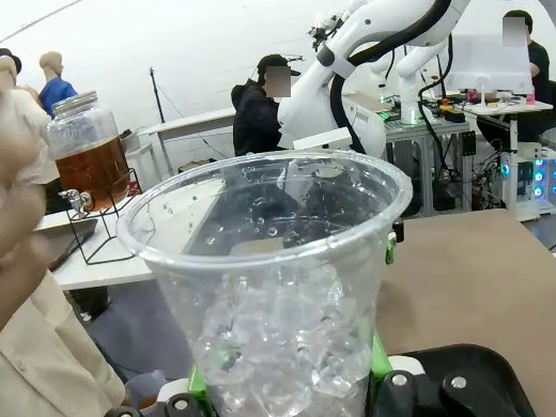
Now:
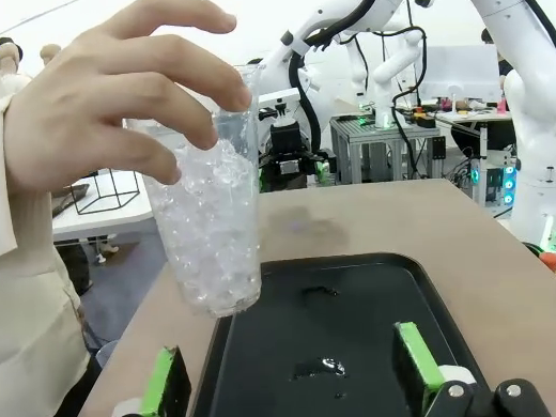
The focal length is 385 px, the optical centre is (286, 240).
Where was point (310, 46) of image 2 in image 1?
[355, 65]
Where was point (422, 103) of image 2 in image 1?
[447, 93]
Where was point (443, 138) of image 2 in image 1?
[472, 133]
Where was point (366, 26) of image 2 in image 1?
[425, 40]
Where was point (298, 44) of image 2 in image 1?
[341, 64]
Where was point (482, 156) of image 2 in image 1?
[513, 150]
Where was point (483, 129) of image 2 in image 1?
[513, 122]
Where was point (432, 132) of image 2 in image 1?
[461, 126]
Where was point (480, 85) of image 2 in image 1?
[509, 75]
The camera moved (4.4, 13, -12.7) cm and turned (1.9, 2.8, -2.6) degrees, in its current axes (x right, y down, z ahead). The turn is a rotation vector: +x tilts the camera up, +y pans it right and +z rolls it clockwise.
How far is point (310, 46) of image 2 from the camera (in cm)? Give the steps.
In image 1: (355, 65)
Lens distortion: too large to triangulate
Depth ≈ 68.1 cm
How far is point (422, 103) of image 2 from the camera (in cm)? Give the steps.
In image 1: (447, 93)
Lens distortion: too large to triangulate
Depth ≈ 260.0 cm
